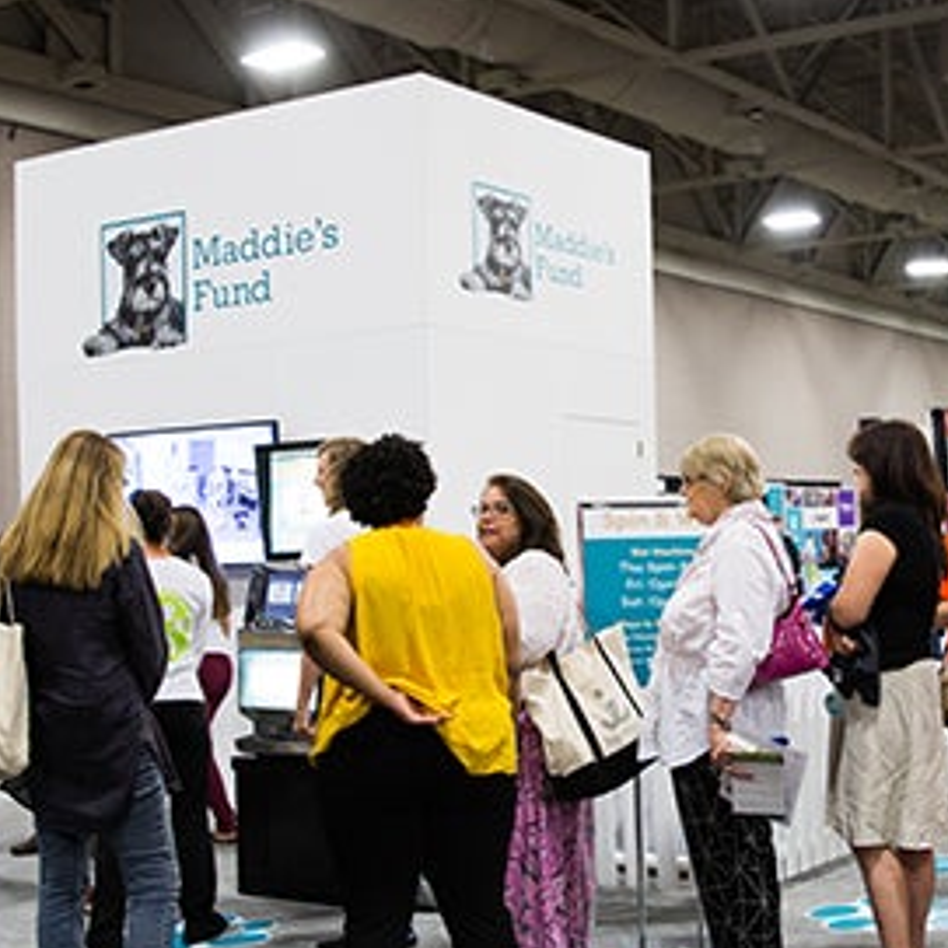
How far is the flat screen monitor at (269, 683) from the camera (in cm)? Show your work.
Edge pixels: (271, 630), (267, 736)
Actual span ≈ 37.0 cm
Span in the image = sqrt((271 - 267)^2 + (736 - 630)^2) = 106 px
Focal length ≈ 1710 px
Distance from the camera = focal length * actual span / span in the image = 1710 * 37.0 / 106 = 596.9 cm
